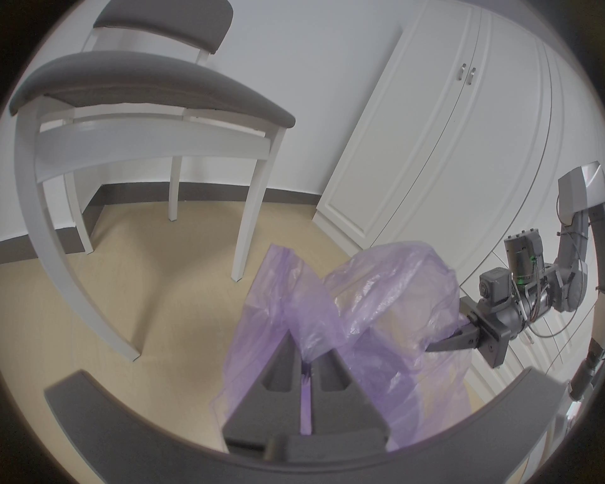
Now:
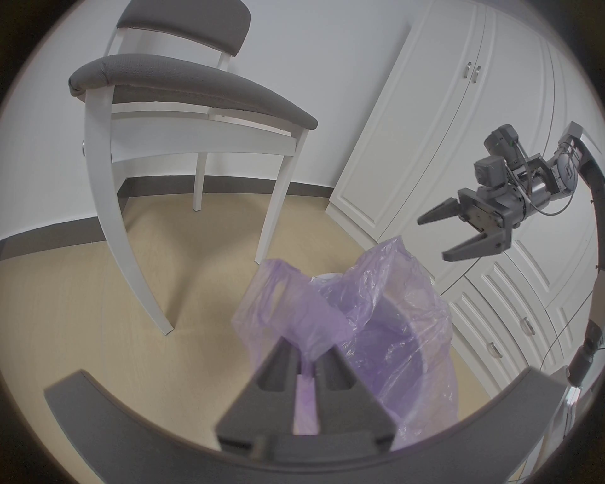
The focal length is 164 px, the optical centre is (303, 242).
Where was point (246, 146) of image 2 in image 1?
[200, 147]
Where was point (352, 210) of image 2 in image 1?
[340, 219]
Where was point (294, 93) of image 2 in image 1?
[279, 94]
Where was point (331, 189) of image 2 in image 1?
[318, 196]
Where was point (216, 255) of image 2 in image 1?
[189, 271]
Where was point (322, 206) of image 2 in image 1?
[309, 215]
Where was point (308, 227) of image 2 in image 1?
[293, 237]
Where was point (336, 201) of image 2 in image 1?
[323, 209]
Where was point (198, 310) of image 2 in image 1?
[167, 334]
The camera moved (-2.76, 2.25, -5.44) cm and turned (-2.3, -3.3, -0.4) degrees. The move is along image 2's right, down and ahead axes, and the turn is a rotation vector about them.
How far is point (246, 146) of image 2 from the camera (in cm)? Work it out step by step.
In image 1: (200, 147)
Lens distortion: too large to triangulate
Depth by eye ~ 21.2 cm
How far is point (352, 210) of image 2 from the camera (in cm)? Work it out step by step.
In image 1: (340, 219)
Lens distortion: small
With the camera's turn undone = (340, 219) rotated by (2.3, 3.3, 0.4) degrees = (351, 212)
Disparity in y = 212 - 210 = 2 px, too small to triangulate
Depth by eye ~ 88.2 cm
